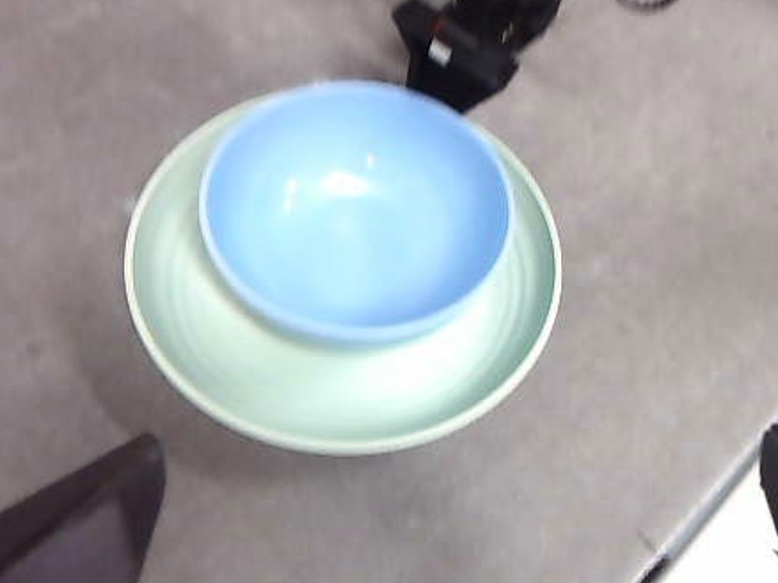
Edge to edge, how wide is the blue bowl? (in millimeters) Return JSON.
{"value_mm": 135}
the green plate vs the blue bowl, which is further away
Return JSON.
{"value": "blue bowl"}
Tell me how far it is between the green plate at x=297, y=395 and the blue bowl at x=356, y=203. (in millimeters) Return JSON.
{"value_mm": 115}
